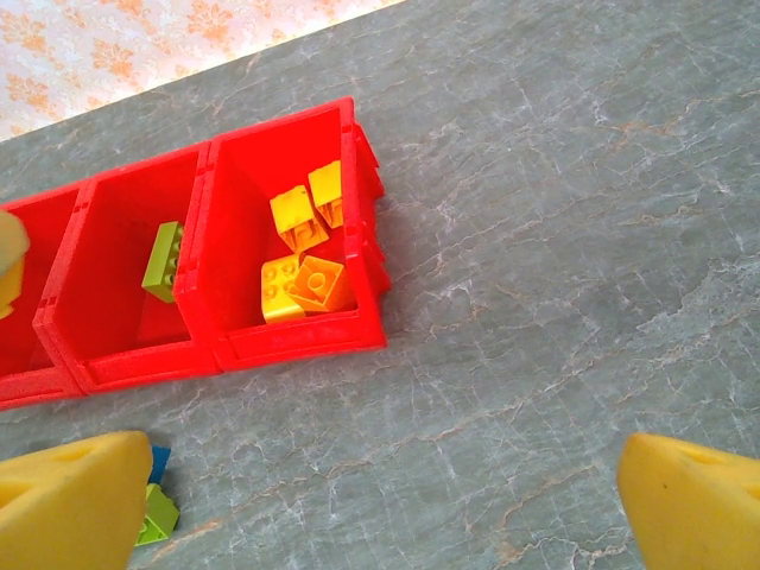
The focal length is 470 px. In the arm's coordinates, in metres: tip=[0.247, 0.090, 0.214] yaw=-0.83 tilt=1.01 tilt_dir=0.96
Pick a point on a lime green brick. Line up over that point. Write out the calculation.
Lime green brick: pixel (164, 255)
Spot straight below the gripper: (505, 510)
Offset right in the image: about -0.251 m
Offset up in the image: about 0.195 m
Image right, in the arm's axes = (cos(yaw), sin(yaw)) = (cos(-0.83), sin(-0.83)) = (0.675, -0.738)
Image up, in the arm's axes = (-sin(yaw), cos(yaw)) = (0.738, 0.675)
Move = offset right * image right + offset up * image up = -0.251 * (0.675, -0.738) + 0.195 * (0.738, 0.675) = (-0.026, 0.317) m
New position = tip + move = (0.247, 0.090) + (-0.026, 0.317) = (0.221, 0.407) m
Distance to move = sqrt((-0.026)^2 + 0.317^2) = 0.318 m
Lined up before the move (within 0.02 m)? 0.318 >= 0.02, so no
